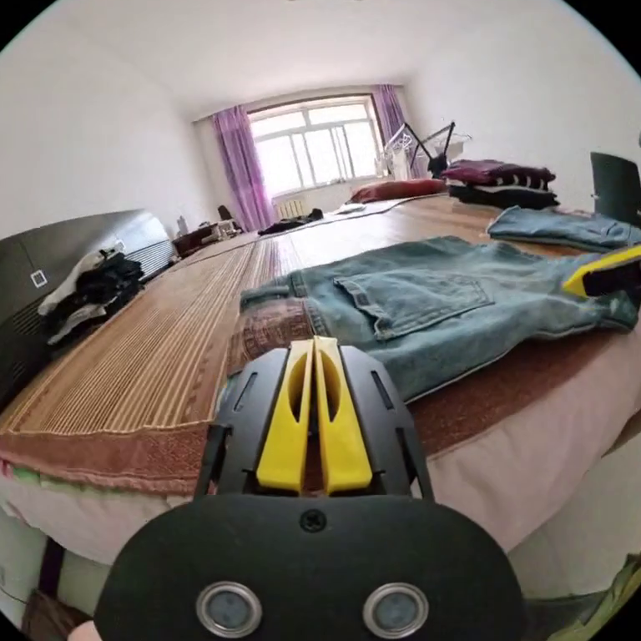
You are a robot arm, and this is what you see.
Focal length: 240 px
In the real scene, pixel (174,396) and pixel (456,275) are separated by 42.9 cm, point to point.
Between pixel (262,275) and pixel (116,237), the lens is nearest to pixel (262,275).
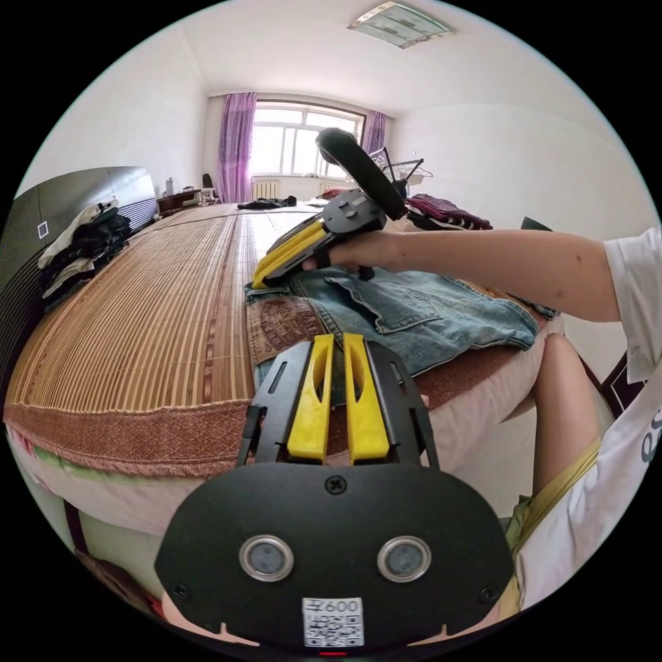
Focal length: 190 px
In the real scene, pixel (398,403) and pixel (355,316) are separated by 17.9 cm, point to point.
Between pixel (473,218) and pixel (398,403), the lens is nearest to pixel (398,403).
